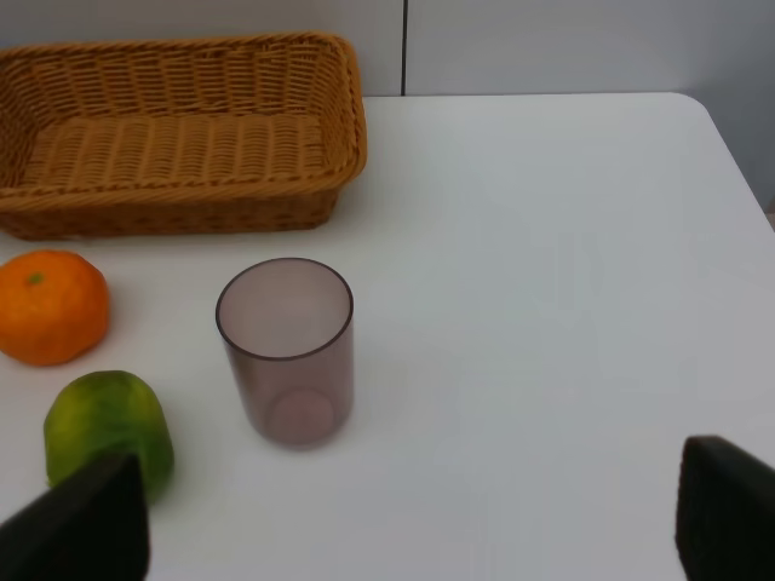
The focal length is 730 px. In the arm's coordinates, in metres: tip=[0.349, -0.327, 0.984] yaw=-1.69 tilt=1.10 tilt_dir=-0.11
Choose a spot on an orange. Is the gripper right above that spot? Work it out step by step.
Orange: at (55, 301)
Spot straight below the gripper: below the image
Offset right in the image ≈ -0.202 m
Offset up in the image ≈ 0.224 m
Image right, in the arm's axes = (cos(yaw), sin(yaw)) = (cos(-1.69), sin(-1.69)) = (-0.119, -0.993)
Image up, in the arm's axes = (-sin(yaw), cos(yaw)) = (0.993, -0.119)
Move = offset right × image right + offset up × image up = -0.202 × (-0.119, -0.993) + 0.224 × (0.993, -0.119) = (0.246, 0.174) m
New position = tip + move = (0.349, -0.327) + (0.246, 0.174) = (0.595, -0.153) m
Distance to move = √(0.246² + 0.174²) = 0.301 m
Lined up (within 0.02 m)? 0.301 ≥ 0.02, so no
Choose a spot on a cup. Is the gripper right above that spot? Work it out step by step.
Cup: at (283, 314)
Spot straight below the gripper: below the image
Offset right in the image ≈ -0.065 m
Offset up in the image ≈ 0.203 m
Image right, in the arm's axes = (cos(yaw), sin(yaw)) = (cos(-1.69), sin(-1.69)) = (-0.119, -0.993)
Image up, in the arm's axes = (-sin(yaw), cos(yaw)) = (0.993, -0.119)
Move = offset right × image right + offset up × image up = -0.065 × (-0.119, -0.993) + 0.203 × (0.993, -0.119) = (0.209, 0.040) m
New position = tip + move = (0.349, -0.327) + (0.209, 0.040) = (0.558, -0.287) m
Distance to move = √(0.209² + 0.040²) = 0.213 m
Lined up (within 0.02 m)? 0.213 ≥ 0.02, so no
